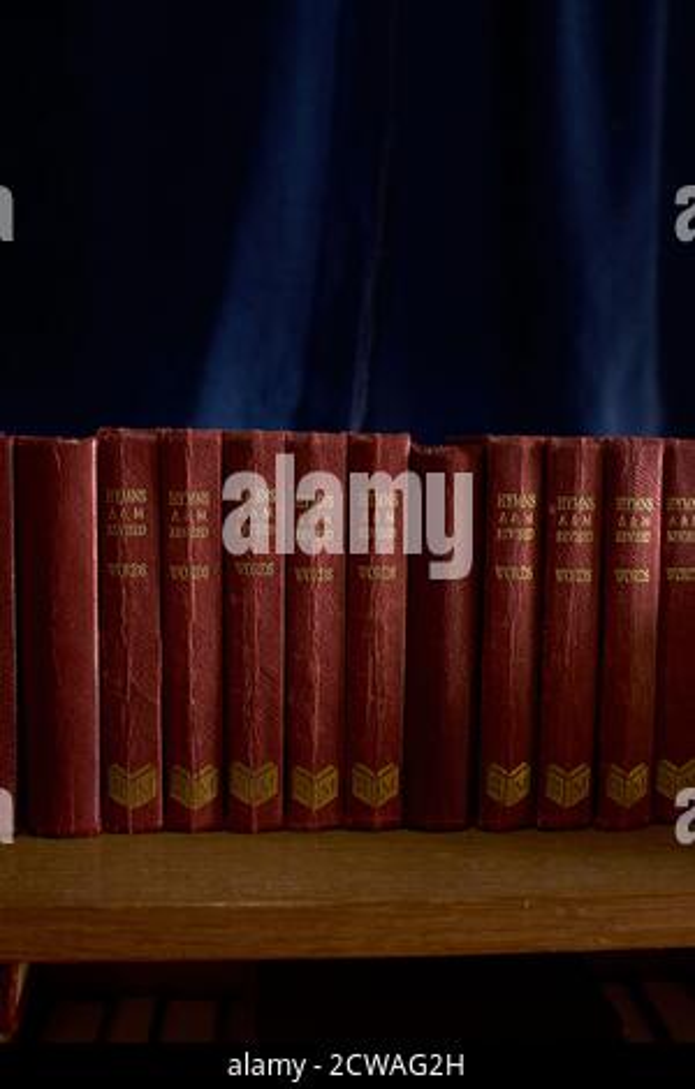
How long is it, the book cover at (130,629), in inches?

6.1 inches.

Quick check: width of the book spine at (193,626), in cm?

2.2 centimeters.

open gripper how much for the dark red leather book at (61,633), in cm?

2.7 centimeters.

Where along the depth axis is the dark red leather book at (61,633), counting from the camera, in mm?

599 millimeters.

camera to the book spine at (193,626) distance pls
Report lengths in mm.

608 millimeters.

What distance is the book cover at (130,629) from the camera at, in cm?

60.5 centimeters.

